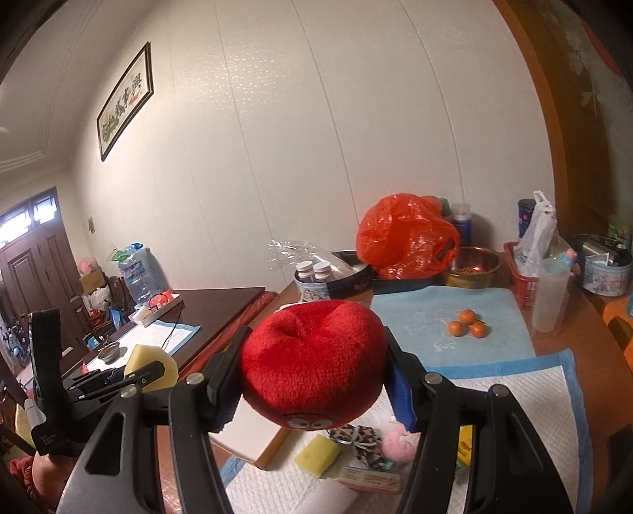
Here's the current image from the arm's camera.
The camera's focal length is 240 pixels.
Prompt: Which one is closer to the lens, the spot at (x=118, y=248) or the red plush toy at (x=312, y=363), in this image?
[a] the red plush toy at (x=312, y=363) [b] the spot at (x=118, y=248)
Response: a

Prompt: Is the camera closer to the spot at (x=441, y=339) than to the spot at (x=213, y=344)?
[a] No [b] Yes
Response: b

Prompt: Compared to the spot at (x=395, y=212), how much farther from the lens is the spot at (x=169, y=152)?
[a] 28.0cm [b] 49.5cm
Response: b

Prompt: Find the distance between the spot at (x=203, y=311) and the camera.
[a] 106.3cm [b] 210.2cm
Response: a

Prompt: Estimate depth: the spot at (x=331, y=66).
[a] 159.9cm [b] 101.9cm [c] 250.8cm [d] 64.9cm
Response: d

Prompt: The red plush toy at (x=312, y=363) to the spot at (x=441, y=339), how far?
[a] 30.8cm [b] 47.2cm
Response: b

